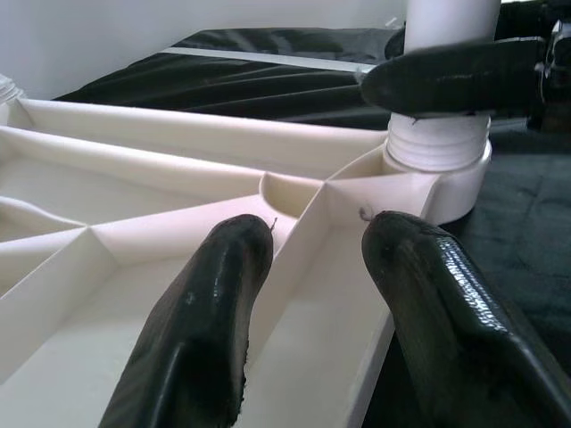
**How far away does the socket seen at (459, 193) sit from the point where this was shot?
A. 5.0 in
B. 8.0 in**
B

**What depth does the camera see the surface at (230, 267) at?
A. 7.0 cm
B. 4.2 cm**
A

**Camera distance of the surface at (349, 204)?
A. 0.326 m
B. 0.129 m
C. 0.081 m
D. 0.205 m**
D

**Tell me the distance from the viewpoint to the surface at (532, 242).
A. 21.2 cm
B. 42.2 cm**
A

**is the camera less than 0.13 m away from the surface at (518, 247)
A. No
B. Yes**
A

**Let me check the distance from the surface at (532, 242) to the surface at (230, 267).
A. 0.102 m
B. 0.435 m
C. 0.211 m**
C

